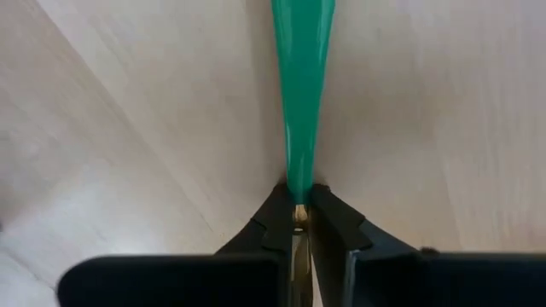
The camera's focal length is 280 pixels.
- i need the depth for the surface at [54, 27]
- 0.085 m
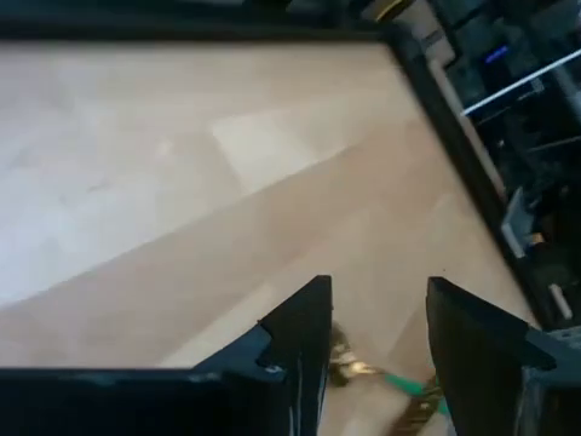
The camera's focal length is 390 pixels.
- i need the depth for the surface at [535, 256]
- 0.497 m
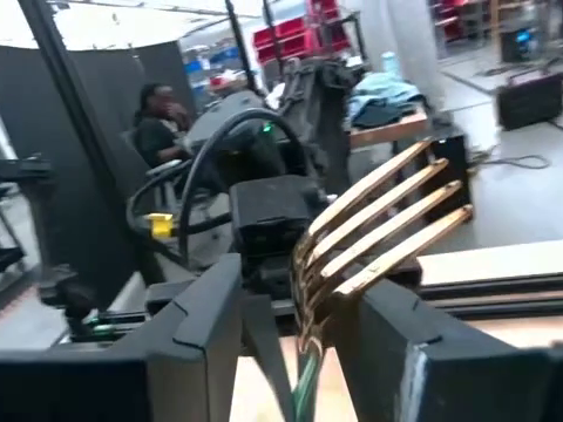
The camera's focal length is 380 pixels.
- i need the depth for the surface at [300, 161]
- 0.316 m
